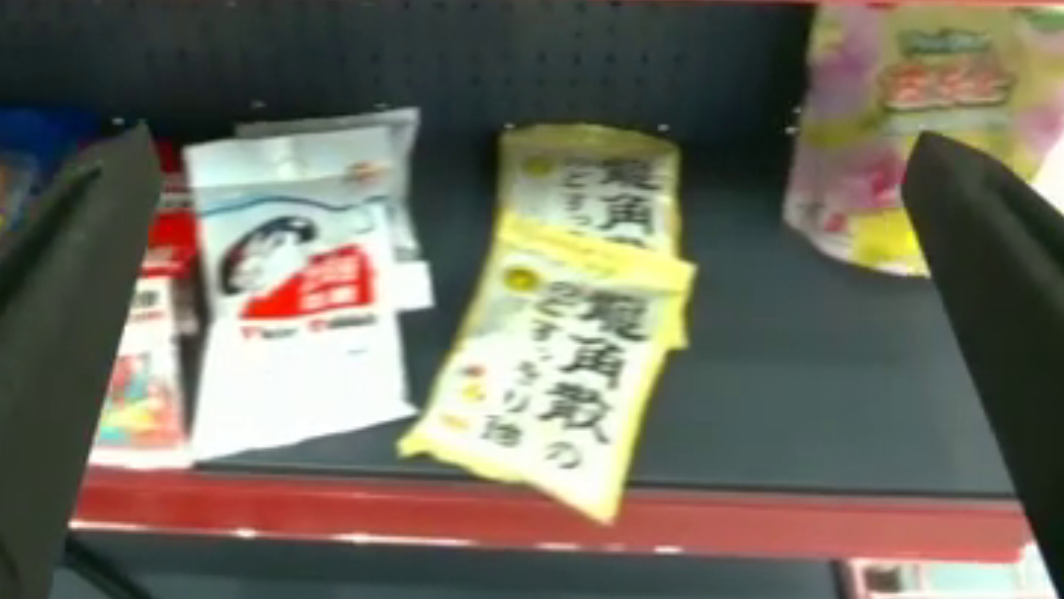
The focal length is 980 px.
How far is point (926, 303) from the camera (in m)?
0.664
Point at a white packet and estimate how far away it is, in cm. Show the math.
Pixel: (300, 372)
Edge pixels: (209, 299), (383, 286)
Apparent size = √((383 - 209)² + (299 - 286)²) = 174 px
Actual size ≈ 11.2 cm
Depth = focal length × actual size / apparent size = 980 × 11.2 / 174 = 63.1 cm
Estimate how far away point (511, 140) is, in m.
0.745
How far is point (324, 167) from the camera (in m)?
0.683
